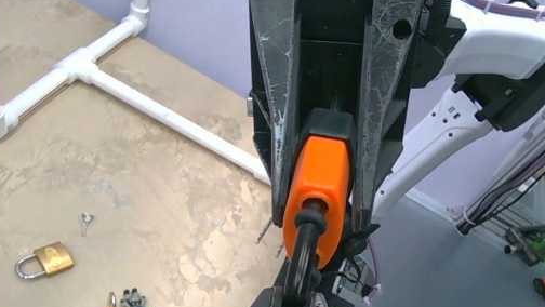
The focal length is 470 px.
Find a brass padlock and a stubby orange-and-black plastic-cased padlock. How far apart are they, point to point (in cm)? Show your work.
Brass padlock: at (54, 259), depth ≈ 55.3 cm
Stubby orange-and-black plastic-cased padlock: at (322, 165), depth ≈ 15.5 cm
Difference across the image ≈ 32.4 cm
Depth difference = 55.3 − 15.5 = 39.8 cm
Straight-line distance = √(difference across the image² + depth difference²) = √(32.4² + 39.8²) = 51.3 cm
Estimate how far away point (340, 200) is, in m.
0.150
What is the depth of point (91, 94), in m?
0.741
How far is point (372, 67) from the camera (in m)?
0.183
